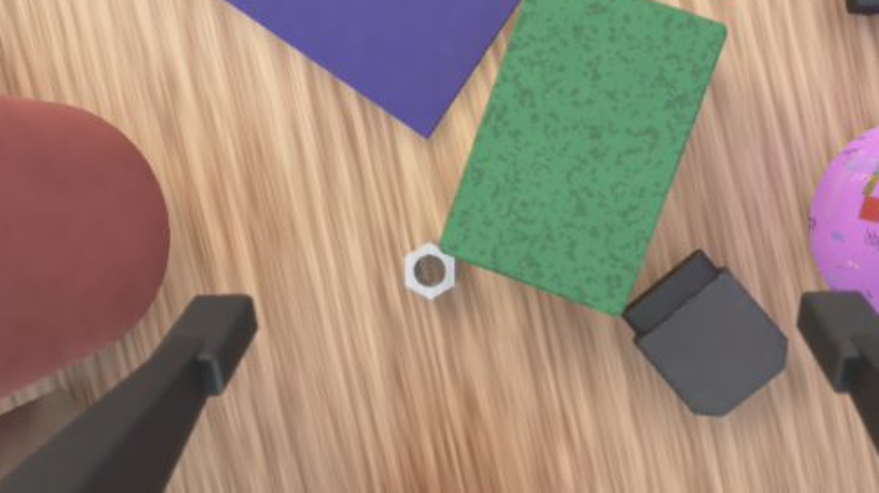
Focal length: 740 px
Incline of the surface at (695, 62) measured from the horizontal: 0°
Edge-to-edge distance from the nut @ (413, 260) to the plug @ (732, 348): 54 mm
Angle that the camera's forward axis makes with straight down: 12°
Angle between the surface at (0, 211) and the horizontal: 88°
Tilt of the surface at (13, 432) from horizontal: 90°
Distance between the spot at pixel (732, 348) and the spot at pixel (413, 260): 104 mm
